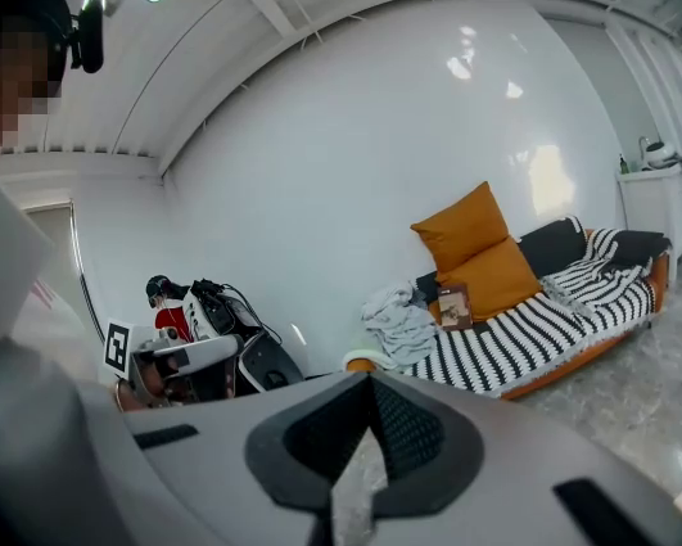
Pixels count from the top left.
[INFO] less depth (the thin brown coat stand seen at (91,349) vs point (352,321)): can't see any thin brown coat stand
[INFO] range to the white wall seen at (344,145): 42.4 in
